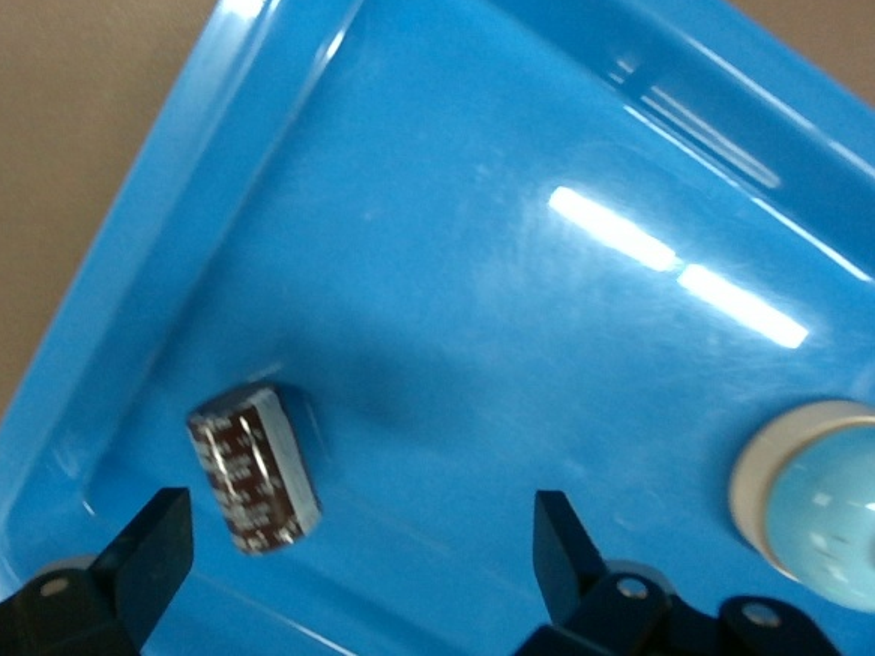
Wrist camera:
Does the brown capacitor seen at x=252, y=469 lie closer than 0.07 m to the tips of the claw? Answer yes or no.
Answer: Yes.
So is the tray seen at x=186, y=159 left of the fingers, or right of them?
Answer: left
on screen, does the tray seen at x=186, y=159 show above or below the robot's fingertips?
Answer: Above.
